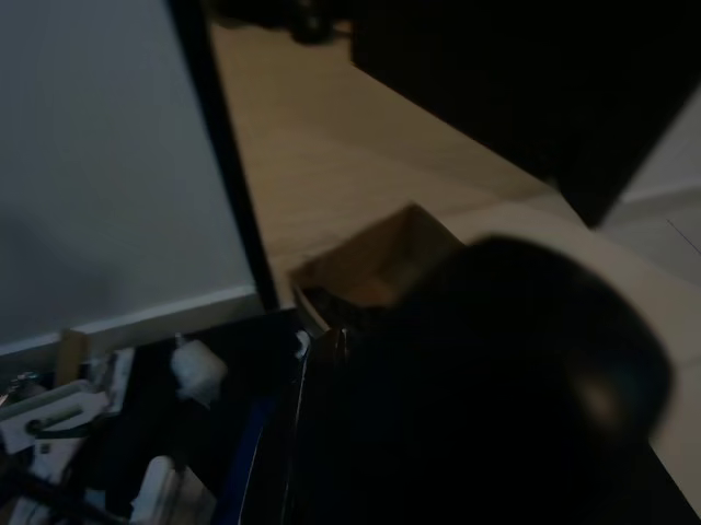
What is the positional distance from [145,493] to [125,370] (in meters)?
0.191

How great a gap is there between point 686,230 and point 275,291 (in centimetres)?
87.1

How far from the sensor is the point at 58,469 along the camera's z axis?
1.991ft

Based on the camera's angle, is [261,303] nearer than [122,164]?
No

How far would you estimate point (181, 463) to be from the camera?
62.8 cm

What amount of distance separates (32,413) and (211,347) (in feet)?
0.845

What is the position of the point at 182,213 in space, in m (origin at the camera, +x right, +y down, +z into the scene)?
(-0.213, -0.054, 0.563)

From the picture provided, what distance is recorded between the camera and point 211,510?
23.51 inches

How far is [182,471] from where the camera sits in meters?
0.624

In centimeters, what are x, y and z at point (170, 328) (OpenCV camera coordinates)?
(-29.5, 12.0, 72.8)

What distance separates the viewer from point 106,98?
1.377ft

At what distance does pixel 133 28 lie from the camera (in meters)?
0.379

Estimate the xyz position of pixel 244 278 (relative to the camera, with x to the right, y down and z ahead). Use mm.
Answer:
(-167, 35, 708)

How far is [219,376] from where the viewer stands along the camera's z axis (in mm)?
664

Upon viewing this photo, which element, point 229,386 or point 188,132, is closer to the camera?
point 188,132

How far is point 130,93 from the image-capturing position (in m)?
0.422

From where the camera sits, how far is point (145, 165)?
49.0 centimetres

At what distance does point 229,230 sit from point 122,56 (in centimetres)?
26.5

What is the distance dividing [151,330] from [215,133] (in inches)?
15.25

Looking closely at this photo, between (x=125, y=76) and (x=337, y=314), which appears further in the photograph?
(x=337, y=314)

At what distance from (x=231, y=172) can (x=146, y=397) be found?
1.290ft
